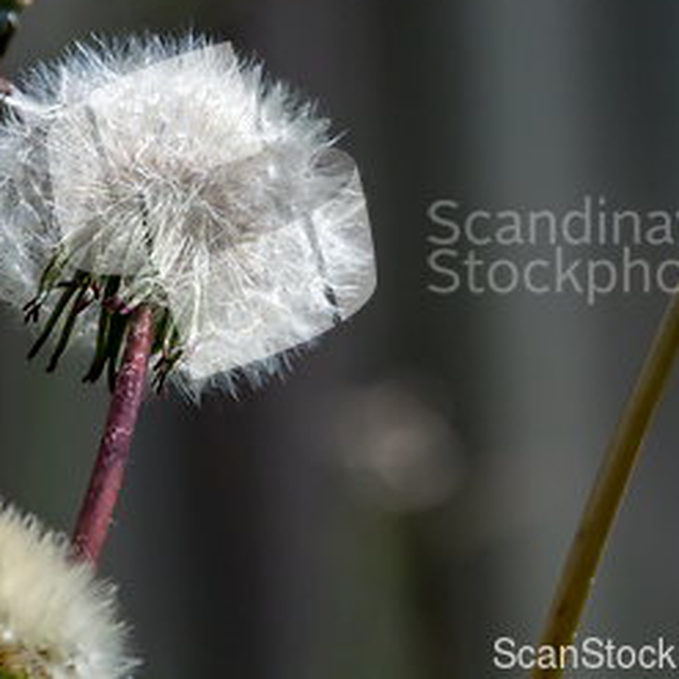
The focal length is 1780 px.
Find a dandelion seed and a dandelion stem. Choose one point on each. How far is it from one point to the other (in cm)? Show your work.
Dandelion seed: pixel (169, 210), depth: about 19.8 cm
Dandelion stem: pixel (114, 438), depth: about 16.5 cm
Offset across the image: about 2.1 cm
Depth offset = 19.8 - 16.5 = 3.3 cm
Distance = sqrt(offset across the image^2 + depth offset^2) = sqrt(2.1^2 + 3.3^2) = 3.9 cm
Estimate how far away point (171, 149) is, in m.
0.21
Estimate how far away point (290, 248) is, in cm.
20.6
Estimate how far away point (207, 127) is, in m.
0.21
